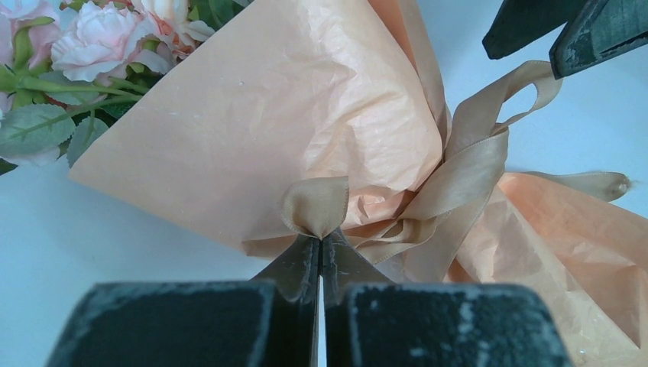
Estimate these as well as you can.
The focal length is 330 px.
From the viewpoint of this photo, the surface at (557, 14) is 18.1 centimetres away.
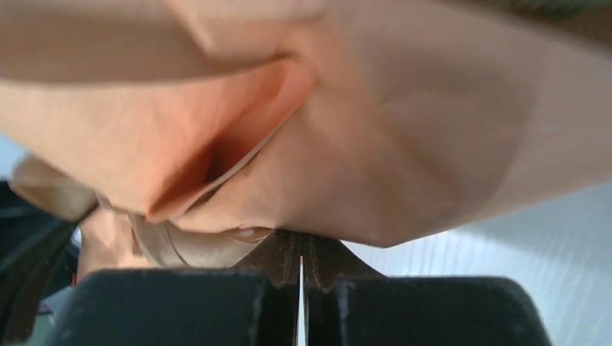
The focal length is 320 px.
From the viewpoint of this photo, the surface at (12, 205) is 20.5 centimetres away.
